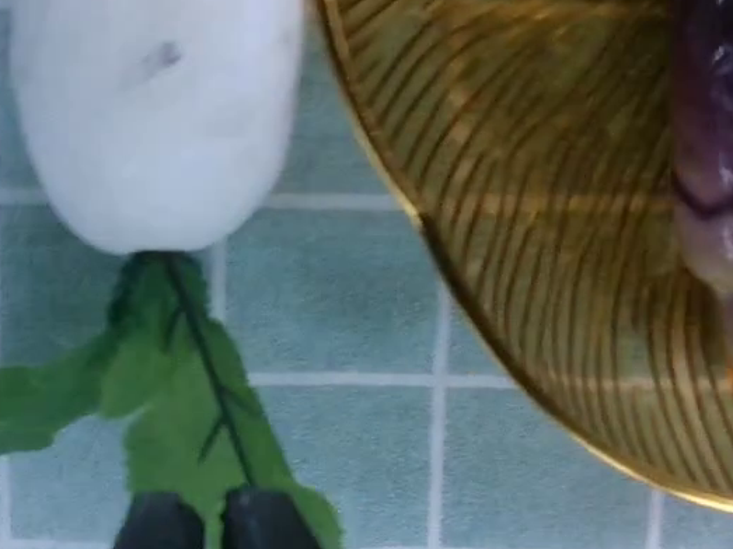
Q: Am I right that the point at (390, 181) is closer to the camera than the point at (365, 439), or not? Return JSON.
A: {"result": true}
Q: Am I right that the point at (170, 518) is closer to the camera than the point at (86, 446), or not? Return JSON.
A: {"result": true}
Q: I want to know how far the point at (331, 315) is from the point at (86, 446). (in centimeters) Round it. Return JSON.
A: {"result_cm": 6}
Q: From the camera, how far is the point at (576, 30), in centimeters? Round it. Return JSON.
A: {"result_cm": 27}
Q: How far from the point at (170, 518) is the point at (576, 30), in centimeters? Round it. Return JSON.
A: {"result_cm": 19}
